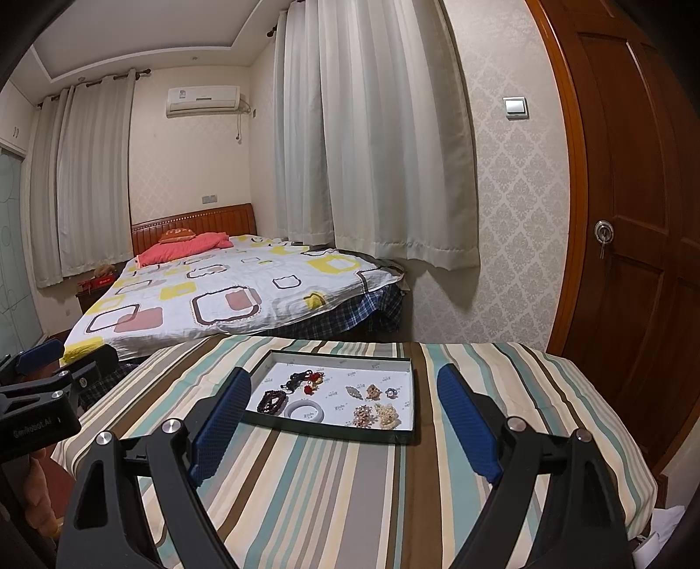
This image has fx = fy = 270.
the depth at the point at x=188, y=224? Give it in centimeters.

240.3 cm from the camera.

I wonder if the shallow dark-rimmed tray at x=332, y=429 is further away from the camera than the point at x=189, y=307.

Nope

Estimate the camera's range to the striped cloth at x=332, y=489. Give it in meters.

Roughly 0.303 m.

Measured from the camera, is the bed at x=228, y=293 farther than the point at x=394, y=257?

Nope

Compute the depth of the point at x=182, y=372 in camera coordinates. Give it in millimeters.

577 mm.

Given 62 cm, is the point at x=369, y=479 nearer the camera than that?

Yep

